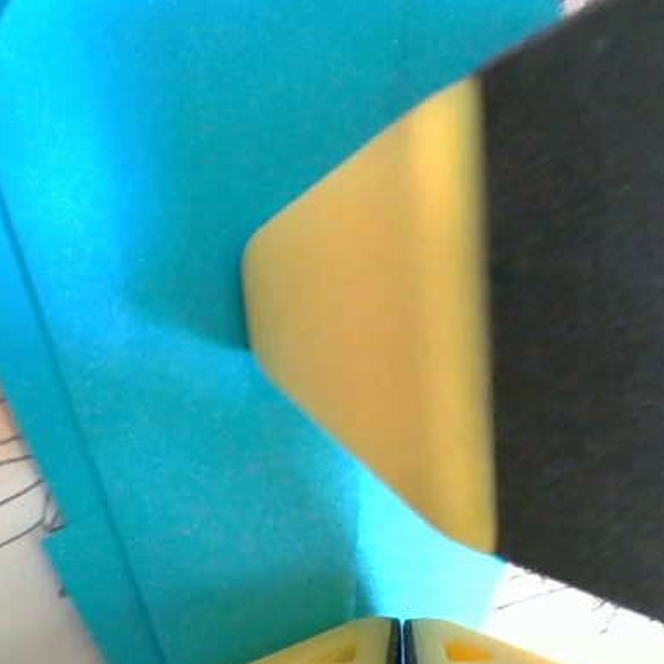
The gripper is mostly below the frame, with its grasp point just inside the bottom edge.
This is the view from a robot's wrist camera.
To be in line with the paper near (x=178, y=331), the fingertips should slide 2.5 centimeters left.
